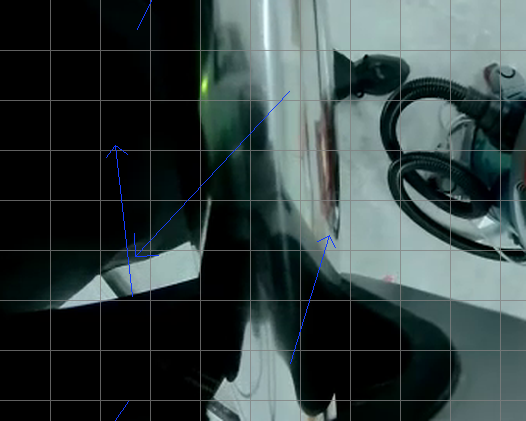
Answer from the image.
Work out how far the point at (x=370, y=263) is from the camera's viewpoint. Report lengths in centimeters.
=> 71.2
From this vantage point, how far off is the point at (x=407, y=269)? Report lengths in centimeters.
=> 65.4
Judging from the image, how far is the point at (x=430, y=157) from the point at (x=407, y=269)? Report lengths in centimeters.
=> 40.7
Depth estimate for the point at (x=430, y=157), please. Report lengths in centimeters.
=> 38.4
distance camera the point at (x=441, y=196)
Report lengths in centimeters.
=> 48.7
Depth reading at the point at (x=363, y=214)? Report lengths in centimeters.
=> 67.7
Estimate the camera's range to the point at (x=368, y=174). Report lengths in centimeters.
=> 63.2
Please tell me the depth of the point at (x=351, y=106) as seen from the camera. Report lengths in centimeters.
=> 59.8
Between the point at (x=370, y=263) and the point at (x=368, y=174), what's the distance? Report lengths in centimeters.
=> 28.4
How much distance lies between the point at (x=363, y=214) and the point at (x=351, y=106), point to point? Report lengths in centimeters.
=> 32.6
